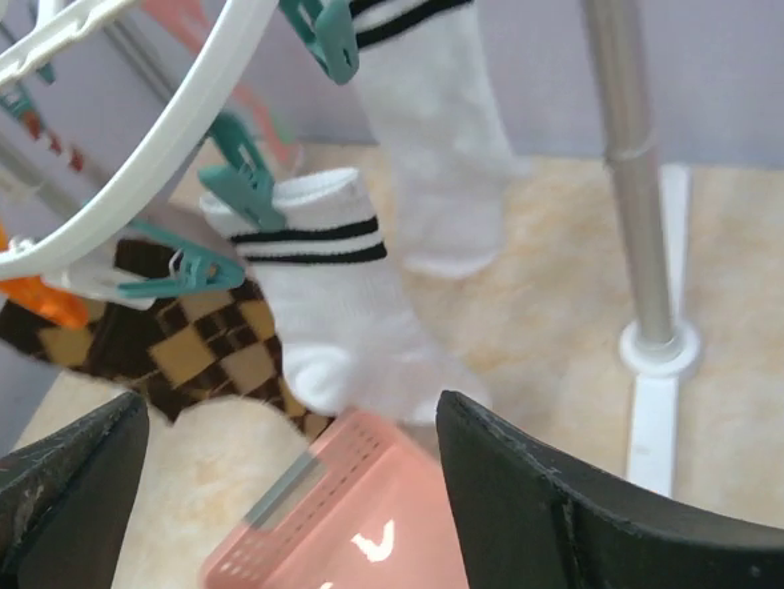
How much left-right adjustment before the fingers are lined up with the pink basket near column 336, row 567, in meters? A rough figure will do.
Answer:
Probably 0.03 meters to the right.
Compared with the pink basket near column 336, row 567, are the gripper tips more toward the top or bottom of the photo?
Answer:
The gripper tips are closer to the top edge than the pink basket near column 336, row 567.
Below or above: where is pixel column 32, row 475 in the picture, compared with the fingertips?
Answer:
Pixel column 32, row 475 appears below the fingertips in the picture.
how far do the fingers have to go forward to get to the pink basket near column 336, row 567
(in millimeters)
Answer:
It's 85 millimeters.
